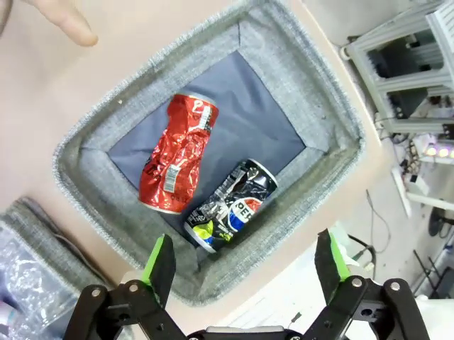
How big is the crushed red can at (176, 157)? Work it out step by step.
Real size ≈ 12.5 cm
Endpoints: (159, 210), (197, 94)
Apparent size = sqrt((197 - 159)^2 + (210 - 94)^2) = 122 px
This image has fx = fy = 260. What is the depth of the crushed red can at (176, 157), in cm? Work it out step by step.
Depth = focal length * real size / apparent size = 260 * 12.5 / 122 = 26.6 cm
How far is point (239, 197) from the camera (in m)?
0.285
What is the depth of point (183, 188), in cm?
26.2
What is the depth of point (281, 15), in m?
0.239
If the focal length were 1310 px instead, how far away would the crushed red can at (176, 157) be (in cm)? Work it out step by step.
Depth = focal length * real size / apparent size = 1310 * 12.5 / 122 = 134.2 cm
